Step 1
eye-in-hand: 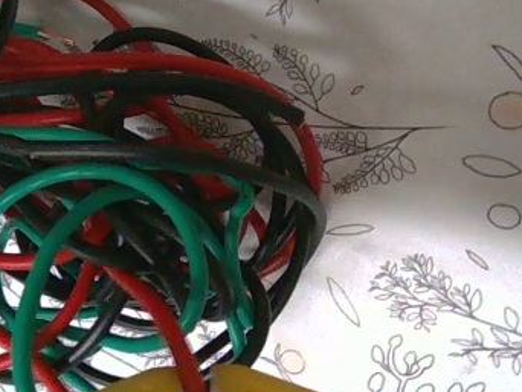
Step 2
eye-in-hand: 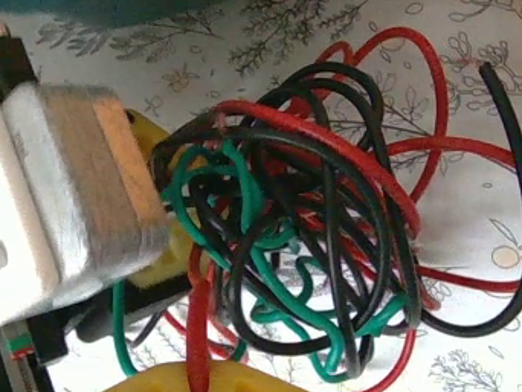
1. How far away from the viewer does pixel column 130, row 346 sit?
274 mm.
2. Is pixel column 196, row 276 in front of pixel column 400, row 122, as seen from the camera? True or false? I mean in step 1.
True.
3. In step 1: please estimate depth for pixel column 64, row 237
102 mm.
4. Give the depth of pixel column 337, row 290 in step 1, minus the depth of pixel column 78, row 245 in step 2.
48 mm.
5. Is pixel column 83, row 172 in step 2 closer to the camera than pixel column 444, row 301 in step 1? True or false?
True.
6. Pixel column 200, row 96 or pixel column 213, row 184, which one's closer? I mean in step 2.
Pixel column 213, row 184.
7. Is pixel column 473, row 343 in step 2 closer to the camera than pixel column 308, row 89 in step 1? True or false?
False.
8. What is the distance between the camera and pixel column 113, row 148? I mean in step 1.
99 mm.
